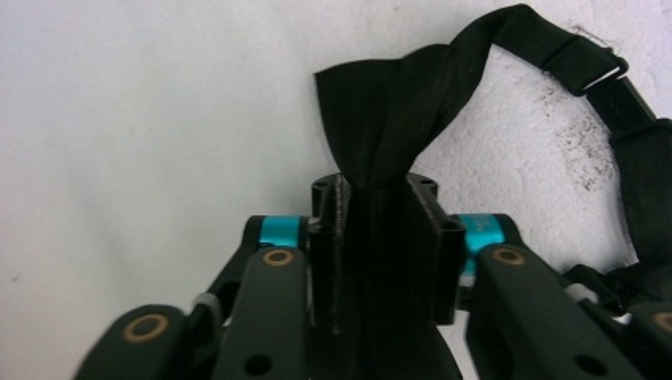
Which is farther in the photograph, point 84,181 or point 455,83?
point 84,181

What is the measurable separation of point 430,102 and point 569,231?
0.227ft

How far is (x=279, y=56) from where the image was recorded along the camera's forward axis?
0.365 ft

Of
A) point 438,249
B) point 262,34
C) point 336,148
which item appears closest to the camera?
point 438,249

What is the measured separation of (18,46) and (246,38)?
0.074 m

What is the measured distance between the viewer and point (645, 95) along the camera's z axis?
0.112 metres

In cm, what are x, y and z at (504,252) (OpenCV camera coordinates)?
(3.4, 1.3, 6.9)

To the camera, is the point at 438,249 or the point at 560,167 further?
the point at 560,167

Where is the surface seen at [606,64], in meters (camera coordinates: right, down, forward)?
(0.078, -0.036, 0.099)

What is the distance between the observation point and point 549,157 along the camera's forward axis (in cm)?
11.2

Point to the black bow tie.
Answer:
(397,119)

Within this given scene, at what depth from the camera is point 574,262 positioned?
11.1 cm

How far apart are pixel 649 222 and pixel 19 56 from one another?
20.4 cm

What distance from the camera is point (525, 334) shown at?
0.050m

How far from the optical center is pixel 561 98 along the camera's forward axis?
0.367ft

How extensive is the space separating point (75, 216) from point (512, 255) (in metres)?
0.127

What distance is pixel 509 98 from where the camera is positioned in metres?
0.112

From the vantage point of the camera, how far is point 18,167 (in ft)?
0.363
